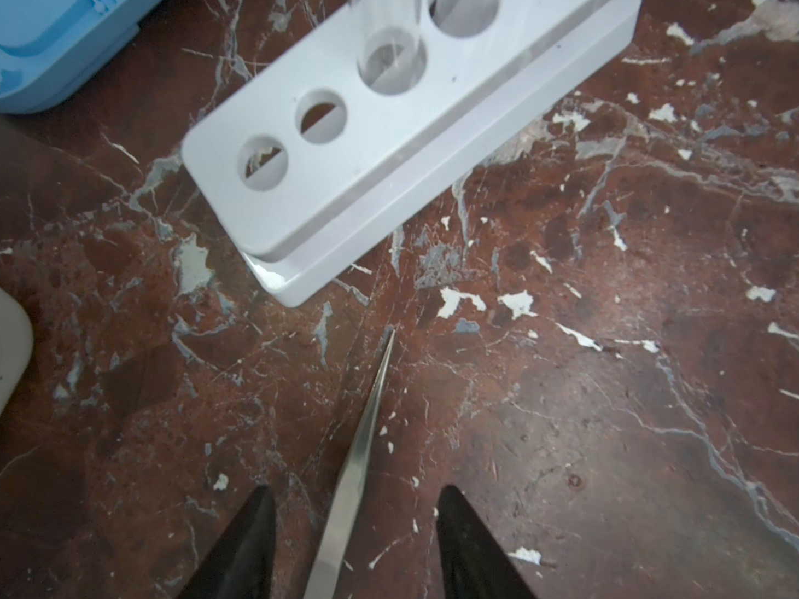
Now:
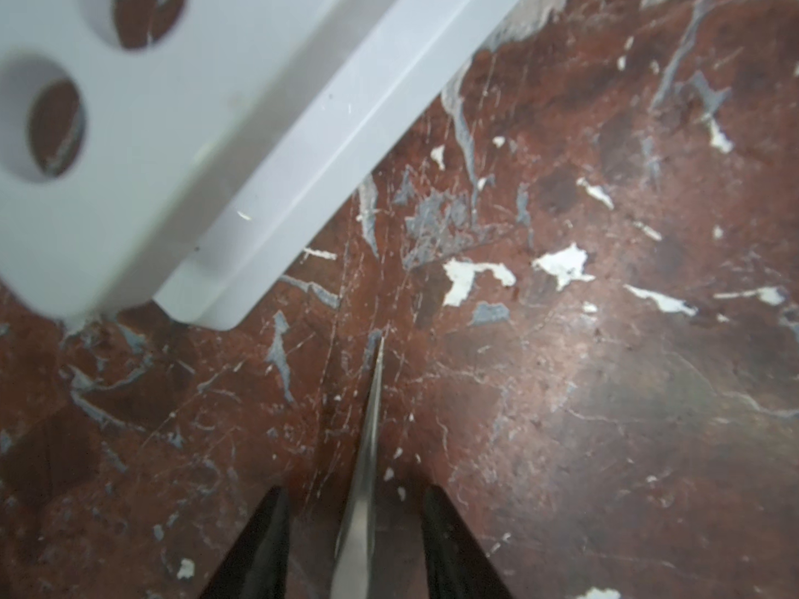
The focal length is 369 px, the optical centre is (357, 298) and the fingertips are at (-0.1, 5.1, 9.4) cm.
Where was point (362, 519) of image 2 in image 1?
[360, 465]
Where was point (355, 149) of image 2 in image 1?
[394, 209]
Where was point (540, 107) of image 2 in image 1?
[511, 204]
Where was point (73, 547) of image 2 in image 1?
[141, 451]
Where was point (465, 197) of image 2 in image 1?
[459, 249]
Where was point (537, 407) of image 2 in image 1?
[492, 398]
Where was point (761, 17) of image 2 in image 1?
[644, 177]
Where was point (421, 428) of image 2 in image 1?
[411, 399]
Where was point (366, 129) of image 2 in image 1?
[403, 199]
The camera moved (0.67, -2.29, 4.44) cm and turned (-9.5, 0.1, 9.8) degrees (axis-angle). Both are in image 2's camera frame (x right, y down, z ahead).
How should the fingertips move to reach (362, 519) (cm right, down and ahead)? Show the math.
Match in image 1: (360, 465)
Lens distortion: small
Without the rotation = (360, 465) rotated by (9.5, -0.1, -9.8) degrees = (381, 393)
Disparity in y = 393 − 519 = -126 px
Pixels from centre = 393 − 298 = 95 px
Depth = (focal length × move down − pixels from centre × move ahead) ÷ disparity = (369 × (-2.29) − 95 × 4.44) ÷ (-126) = (-845.01 − 421.8) ÷ (-126) = -1266.81 ÷ (-126) = 10.1 cm
Right of the camera ≈ 0.1 cm
Down from the camera ≈ 5.7 cm
Offset = (right, down, depth) − fingertips = (0.1, 5.7, 10.1) − (-0.1, 5.1, 9.4) = (0.2, 0.6, 0.7) cm
If I closed now, would that point be between the fingertips? yes
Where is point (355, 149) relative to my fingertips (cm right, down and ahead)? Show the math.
Match in image 1: (394, 209)
Lens distortion: small, but non-square pixels can throw off triangulation
Estimated depth ≈ 7.6 cm
Right of the camera ≈ 0.0 cm
Down from the camera ≈ -2.9 cm
Offset = (right, down, depth) − fingertips = (0.0, -2.9, 7.6) − (-0.1, 5.1, 9.4) = (0.1, -8.0, -1.8) cm
If I closed now, would that point be between the fingertips? no
